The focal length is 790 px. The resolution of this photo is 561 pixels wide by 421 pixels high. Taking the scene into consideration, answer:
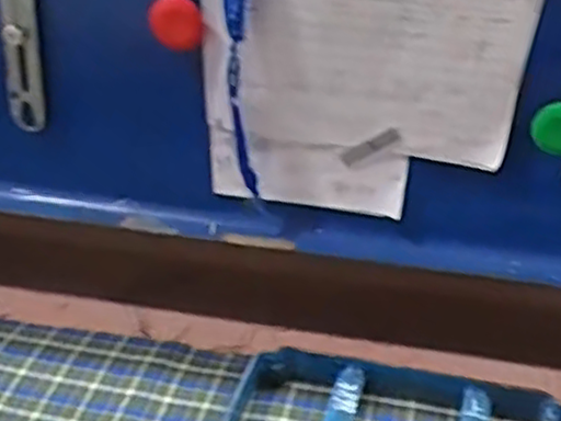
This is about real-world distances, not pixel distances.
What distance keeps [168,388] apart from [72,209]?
191mm

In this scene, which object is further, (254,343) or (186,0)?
(254,343)

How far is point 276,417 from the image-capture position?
2.056 feet

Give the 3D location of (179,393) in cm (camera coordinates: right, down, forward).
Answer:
(-8.3, 15.0, 65.0)

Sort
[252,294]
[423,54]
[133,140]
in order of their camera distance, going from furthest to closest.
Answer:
[252,294] > [133,140] > [423,54]

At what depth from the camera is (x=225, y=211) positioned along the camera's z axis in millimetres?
663

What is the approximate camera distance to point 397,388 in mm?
631

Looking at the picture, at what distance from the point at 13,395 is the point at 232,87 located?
1.005 ft

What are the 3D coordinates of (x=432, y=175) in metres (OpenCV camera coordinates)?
(0.116, -0.026, 0.603)

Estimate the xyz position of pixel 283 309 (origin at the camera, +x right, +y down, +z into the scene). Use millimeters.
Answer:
(3, 112, 894)

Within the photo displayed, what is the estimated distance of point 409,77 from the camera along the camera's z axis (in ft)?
1.843

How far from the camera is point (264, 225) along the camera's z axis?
0.661m

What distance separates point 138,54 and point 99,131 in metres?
0.075

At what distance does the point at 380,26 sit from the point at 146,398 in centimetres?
34.5

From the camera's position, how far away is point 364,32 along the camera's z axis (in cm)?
54.6

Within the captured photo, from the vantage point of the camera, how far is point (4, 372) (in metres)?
0.667

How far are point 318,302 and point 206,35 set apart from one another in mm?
384

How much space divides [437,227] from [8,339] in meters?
0.385

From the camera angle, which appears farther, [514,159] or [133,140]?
[133,140]

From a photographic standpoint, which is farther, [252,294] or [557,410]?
[252,294]

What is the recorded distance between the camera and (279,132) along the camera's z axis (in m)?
0.612

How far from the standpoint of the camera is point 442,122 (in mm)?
573

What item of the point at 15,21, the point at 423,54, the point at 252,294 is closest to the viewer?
the point at 423,54
